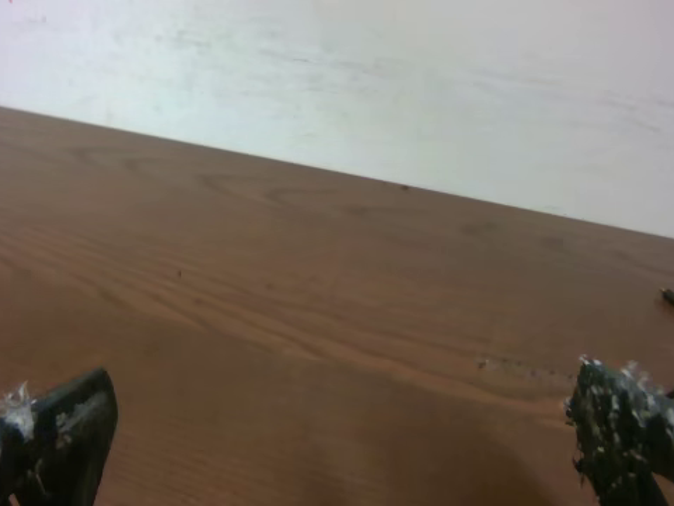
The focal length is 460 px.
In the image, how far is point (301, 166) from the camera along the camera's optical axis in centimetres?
64.2

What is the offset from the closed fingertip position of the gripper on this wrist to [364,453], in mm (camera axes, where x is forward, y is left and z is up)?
(179, -17, -86)

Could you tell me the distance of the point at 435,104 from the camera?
0.560 meters

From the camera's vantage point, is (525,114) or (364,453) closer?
(364,453)

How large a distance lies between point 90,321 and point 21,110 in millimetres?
587

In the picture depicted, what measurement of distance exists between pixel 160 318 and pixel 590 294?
39.3 cm

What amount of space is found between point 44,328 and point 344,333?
0.226 metres

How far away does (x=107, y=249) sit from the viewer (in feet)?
1.405

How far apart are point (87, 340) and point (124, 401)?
0.223ft

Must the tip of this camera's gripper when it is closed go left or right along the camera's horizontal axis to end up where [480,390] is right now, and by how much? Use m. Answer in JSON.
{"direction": "right", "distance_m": 0.103}

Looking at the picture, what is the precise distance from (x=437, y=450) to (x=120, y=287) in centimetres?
28.2

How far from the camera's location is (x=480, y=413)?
307mm

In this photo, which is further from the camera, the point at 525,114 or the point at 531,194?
the point at 531,194

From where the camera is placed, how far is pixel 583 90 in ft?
1.671

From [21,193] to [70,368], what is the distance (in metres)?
0.301

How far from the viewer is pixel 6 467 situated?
0.064m

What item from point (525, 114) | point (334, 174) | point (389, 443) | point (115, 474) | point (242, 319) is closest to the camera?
point (115, 474)

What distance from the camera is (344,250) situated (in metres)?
0.464

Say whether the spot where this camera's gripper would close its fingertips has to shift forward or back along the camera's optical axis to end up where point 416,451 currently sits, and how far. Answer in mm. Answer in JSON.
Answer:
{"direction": "forward", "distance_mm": 184}

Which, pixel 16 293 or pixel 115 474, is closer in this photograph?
pixel 115 474

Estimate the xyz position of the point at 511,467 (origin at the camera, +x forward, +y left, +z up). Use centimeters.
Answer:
(27.5, -10.6, -13.0)

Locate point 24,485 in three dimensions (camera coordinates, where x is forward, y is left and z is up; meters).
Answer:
(0.069, 0.048, -0.036)

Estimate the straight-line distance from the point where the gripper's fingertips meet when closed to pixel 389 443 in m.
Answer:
0.207

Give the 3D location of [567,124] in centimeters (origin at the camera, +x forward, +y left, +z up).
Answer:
(53.0, -27.0, 15.0)

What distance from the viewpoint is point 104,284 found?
1.265 ft

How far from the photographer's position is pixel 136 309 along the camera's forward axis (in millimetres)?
362

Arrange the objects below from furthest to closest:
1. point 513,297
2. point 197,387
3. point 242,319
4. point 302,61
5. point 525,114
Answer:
point 302,61 > point 525,114 > point 513,297 > point 242,319 > point 197,387
